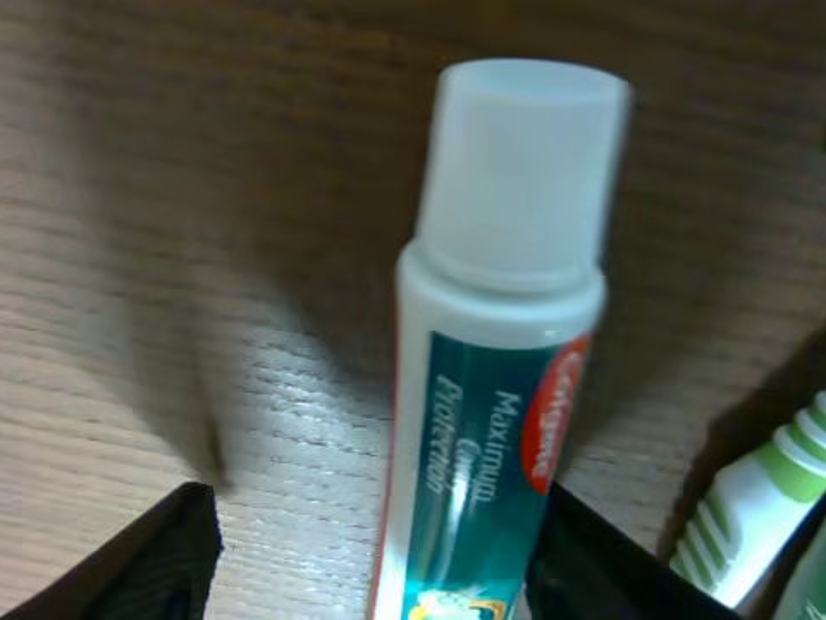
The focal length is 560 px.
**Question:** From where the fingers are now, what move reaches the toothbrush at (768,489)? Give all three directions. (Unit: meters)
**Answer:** Right: 0.057 m, up: 0.017 m and back: 0.013 m

